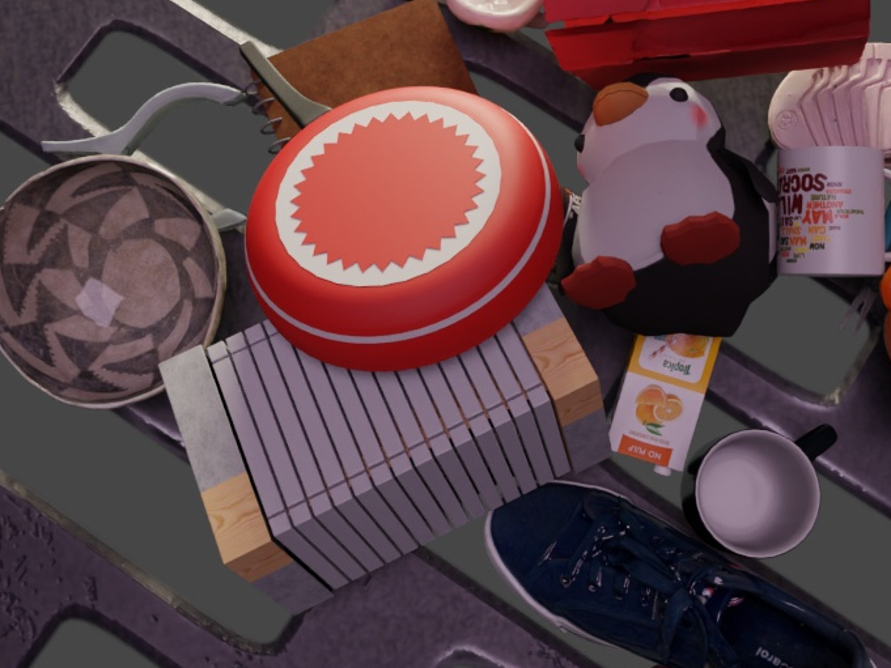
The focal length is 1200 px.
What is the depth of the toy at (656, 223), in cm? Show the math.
Edges: (669, 76), (669, 335)
Actual size ≈ 17.9 cm
Size in pixels = 335 - 76 = 259 px
Distance from the camera = focal length × actual size / size in pixels = 1200 × 17.9 / 259 = 82.9 cm
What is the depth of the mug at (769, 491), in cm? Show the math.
Edges: (683, 497), (820, 497)
Actual size ≈ 9.6 cm
Size in pixels = 820 - 683 = 137 px
Distance from the camera = focal length × actual size / size in pixels = 1200 × 9.6 / 137 = 84.1 cm
